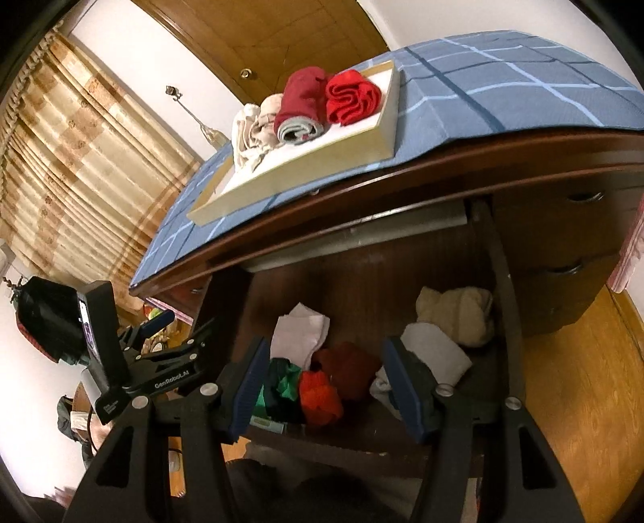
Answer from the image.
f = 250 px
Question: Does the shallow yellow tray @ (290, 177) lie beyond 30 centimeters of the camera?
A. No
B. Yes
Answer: A. No

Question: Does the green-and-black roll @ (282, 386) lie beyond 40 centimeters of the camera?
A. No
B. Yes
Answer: A. No

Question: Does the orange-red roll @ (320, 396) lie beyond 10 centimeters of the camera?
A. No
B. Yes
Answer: B. Yes

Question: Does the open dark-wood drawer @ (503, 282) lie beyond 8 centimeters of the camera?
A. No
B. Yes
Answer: B. Yes

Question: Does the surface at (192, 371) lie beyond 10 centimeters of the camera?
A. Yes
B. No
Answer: A. Yes

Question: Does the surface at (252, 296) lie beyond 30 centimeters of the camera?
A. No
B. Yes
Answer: B. Yes

